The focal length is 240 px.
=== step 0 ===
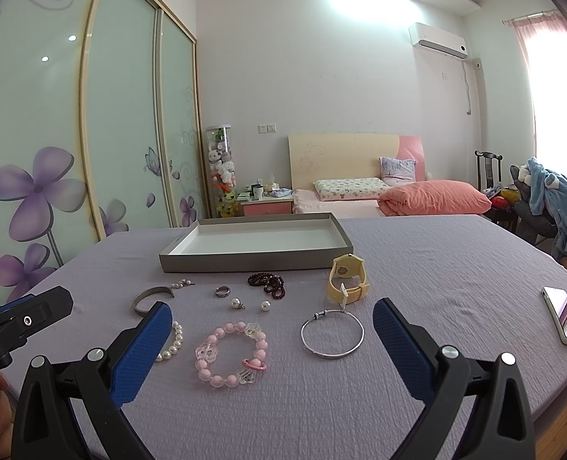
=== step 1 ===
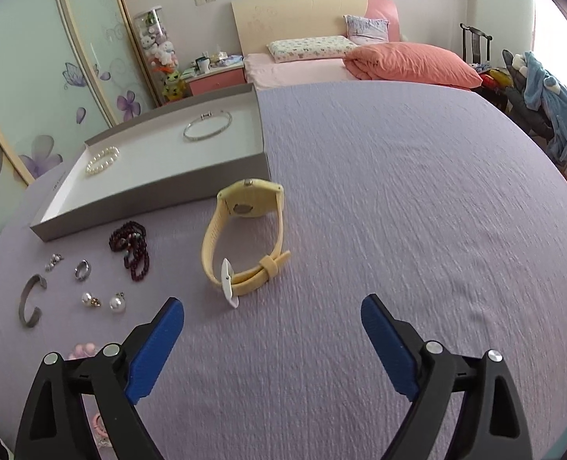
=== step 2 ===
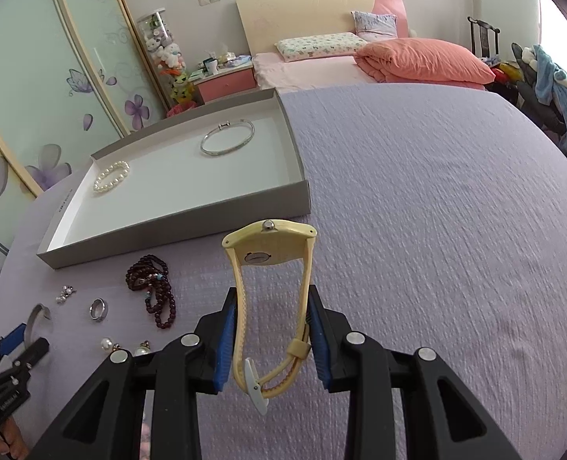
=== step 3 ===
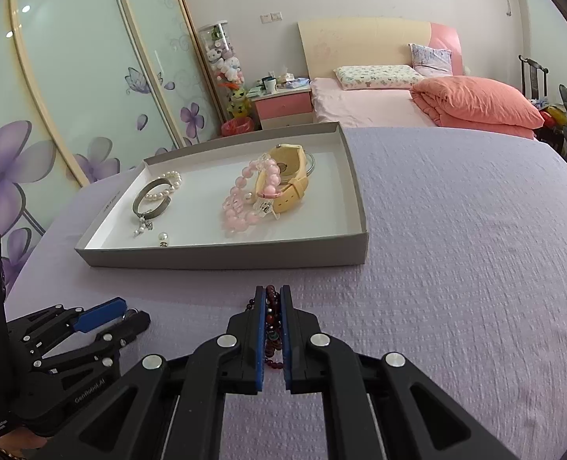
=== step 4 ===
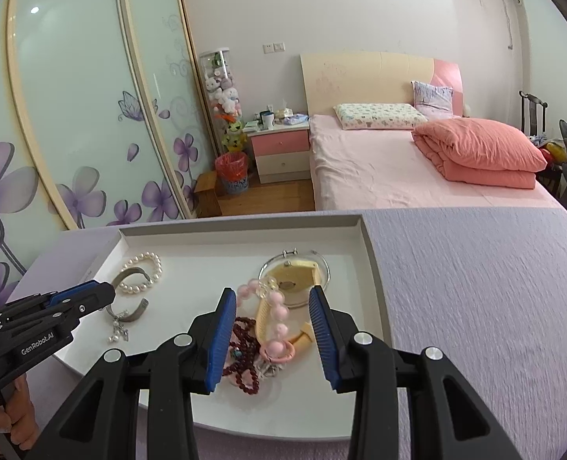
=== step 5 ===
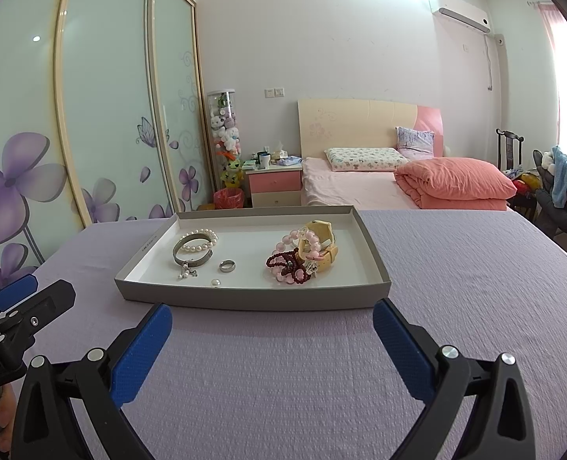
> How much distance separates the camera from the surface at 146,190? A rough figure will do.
about 125 cm
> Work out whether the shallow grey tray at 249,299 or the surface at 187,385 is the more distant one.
the shallow grey tray at 249,299
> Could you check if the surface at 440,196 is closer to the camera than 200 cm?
yep
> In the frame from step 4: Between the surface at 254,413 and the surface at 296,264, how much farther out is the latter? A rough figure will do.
about 6 cm
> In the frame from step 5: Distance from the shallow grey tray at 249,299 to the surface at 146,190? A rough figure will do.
about 130 cm
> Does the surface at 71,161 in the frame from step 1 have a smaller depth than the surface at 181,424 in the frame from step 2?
nope
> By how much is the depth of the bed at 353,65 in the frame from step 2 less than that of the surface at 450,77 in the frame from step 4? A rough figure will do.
24 cm
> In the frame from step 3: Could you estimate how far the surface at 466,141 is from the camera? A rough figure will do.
about 28 cm
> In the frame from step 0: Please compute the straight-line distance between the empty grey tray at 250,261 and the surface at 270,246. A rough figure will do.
about 11 cm
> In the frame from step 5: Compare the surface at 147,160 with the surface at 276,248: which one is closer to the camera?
the surface at 276,248
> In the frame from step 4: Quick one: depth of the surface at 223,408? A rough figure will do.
about 14 cm
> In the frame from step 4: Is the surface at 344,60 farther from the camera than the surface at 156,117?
yep
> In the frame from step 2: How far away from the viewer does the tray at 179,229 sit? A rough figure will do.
about 18 cm
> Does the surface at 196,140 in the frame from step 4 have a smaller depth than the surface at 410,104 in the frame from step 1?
nope
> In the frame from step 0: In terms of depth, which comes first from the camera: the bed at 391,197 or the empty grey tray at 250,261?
the empty grey tray
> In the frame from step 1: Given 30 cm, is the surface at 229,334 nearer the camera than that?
yep
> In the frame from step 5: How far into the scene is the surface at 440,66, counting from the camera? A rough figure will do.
about 170 cm
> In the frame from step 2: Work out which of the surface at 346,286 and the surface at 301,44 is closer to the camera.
the surface at 346,286
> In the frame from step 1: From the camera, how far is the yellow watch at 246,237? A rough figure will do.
about 18 cm
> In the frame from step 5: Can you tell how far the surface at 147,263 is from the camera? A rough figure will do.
about 33 cm
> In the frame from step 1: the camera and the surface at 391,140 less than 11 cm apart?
nope
